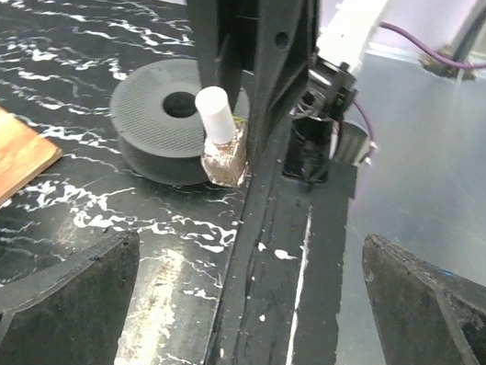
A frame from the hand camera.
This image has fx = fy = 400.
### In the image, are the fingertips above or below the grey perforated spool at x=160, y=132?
Below.

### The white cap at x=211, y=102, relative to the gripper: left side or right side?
left

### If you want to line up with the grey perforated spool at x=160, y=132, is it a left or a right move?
left

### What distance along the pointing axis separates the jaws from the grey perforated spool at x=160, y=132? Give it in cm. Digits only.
33

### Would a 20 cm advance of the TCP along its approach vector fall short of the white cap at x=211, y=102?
No.

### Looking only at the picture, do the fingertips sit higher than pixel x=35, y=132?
No.

